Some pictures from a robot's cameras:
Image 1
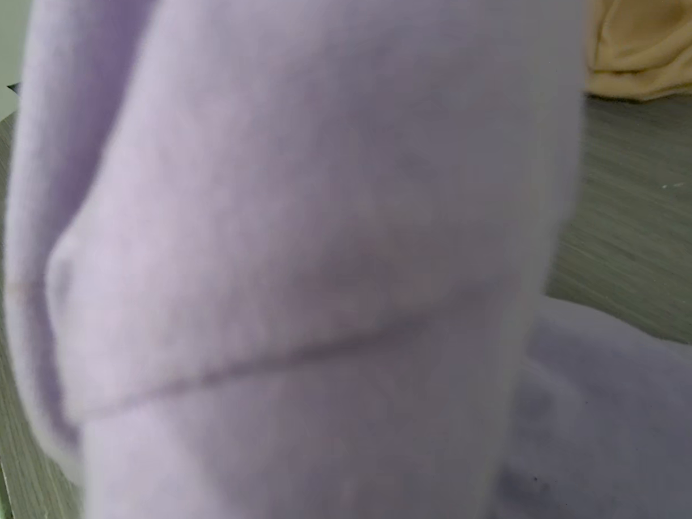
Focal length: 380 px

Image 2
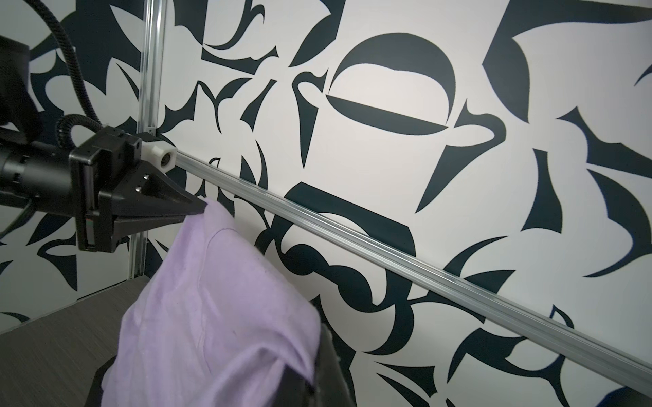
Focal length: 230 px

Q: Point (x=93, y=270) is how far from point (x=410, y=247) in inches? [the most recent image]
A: roughly 33.7in
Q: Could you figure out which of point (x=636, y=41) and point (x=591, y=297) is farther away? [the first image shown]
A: point (x=636, y=41)
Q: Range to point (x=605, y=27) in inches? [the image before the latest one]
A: roughly 10.8in
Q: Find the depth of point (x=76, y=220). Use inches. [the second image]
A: roughly 7.9in
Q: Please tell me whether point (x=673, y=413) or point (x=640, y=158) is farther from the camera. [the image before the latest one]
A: point (x=640, y=158)
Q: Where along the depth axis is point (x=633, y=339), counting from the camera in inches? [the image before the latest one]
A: roughly 8.3in
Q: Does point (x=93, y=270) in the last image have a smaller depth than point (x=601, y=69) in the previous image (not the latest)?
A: no
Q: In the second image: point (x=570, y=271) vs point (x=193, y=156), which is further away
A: point (x=193, y=156)
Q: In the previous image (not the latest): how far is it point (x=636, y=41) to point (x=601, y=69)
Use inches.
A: roughly 0.7in
